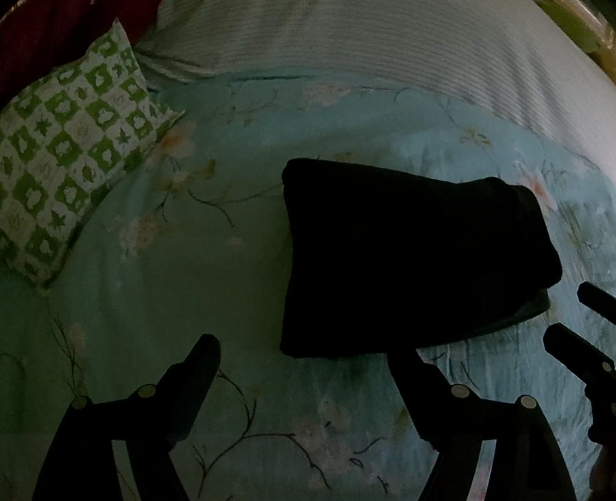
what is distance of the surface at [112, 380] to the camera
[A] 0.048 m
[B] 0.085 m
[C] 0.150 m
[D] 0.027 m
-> [C] 0.150 m
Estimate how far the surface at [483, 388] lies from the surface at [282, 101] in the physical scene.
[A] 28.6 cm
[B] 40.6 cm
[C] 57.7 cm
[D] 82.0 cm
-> [B] 40.6 cm
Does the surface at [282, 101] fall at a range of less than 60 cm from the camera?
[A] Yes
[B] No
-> [A] Yes
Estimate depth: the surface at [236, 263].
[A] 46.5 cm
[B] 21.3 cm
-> [B] 21.3 cm
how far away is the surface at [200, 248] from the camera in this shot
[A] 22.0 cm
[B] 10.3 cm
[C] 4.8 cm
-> [A] 22.0 cm
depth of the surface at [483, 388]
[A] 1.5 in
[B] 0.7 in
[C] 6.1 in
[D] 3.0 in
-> [C] 6.1 in
